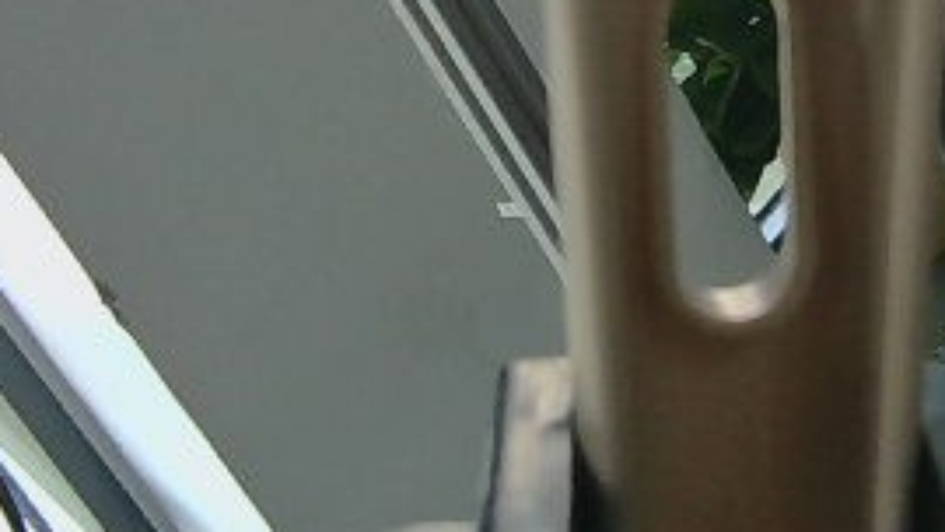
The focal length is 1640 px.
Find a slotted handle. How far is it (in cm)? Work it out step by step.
Position in the image: (743, 411)
Endpoints: (568, 323), (922, 323)
Size in pixels = 922 - 568 = 354 px
Physical size ≈ 2.9 cm
Depth = focal length · physical size / size in pixels = 1640 · 2.9 / 354 = 13.4 cm
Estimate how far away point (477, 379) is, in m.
2.040
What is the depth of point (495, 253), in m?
2.072
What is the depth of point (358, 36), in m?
1.968
